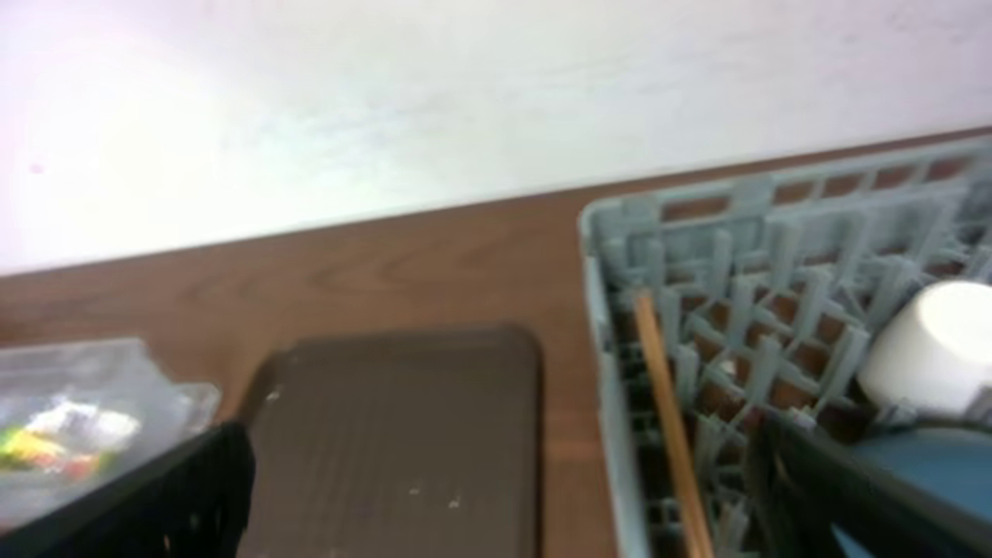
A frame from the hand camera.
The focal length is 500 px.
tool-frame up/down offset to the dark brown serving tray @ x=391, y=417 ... down by 10 in
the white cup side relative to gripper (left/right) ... right
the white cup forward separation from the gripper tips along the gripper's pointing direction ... 7 in
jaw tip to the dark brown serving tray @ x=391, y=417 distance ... 16 in
